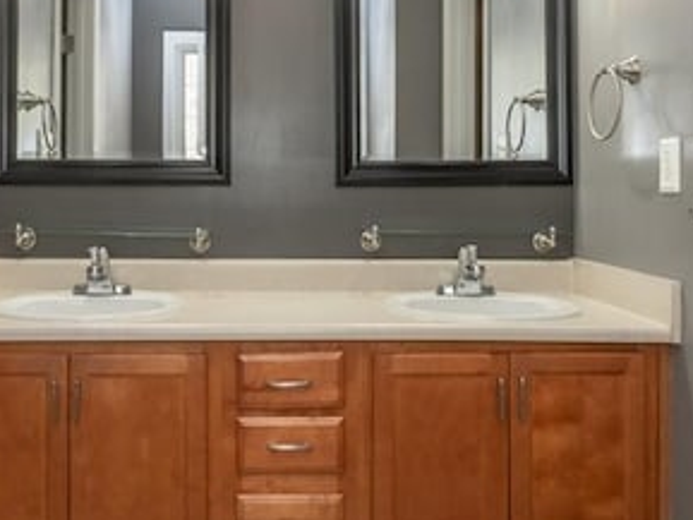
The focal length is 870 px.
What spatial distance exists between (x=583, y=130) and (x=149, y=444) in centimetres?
150

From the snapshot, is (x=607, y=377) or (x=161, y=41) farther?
(x=161, y=41)

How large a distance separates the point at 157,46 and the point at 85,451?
46.9 inches

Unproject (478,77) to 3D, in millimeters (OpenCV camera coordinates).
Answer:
(381, -538, 2585)

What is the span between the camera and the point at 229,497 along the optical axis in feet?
6.55

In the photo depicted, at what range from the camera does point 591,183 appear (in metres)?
2.52

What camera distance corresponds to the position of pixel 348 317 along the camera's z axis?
83.3 inches

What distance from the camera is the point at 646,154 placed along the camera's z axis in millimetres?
2185

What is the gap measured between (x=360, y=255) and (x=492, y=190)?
434 millimetres

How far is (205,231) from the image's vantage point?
8.20 ft

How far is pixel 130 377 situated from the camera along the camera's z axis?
195 cm

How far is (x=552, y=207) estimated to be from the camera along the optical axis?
264 cm

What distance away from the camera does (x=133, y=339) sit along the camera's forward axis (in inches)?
76.4

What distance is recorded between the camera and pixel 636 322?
7.01 feet

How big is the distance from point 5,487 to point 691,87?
5.79 feet

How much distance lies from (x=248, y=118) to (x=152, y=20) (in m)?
0.40

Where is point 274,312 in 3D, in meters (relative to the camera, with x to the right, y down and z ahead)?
(-0.18, 0.13, 2.16)

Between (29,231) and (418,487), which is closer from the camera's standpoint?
(418,487)

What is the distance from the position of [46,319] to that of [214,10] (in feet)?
3.51

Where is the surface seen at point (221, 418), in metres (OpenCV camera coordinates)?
(-0.29, 0.36, 1.99)

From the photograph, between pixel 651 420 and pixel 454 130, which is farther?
pixel 454 130
